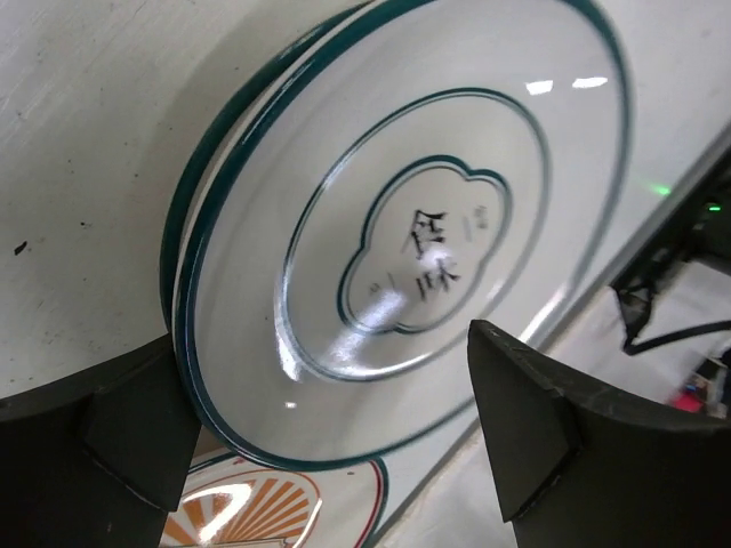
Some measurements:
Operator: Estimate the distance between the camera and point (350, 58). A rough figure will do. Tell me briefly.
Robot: Close to 5 in.
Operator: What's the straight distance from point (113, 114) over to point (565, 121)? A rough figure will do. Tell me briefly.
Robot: 8 in
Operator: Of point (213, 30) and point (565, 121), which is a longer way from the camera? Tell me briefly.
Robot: Point (565, 121), by depth.
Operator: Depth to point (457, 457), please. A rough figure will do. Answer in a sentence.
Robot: It's 14 in away.
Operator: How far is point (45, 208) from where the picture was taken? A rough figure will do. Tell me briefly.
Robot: 5 in.
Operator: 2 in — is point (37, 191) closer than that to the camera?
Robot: no
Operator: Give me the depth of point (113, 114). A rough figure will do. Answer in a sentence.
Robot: The camera is 4 in from point (113, 114).
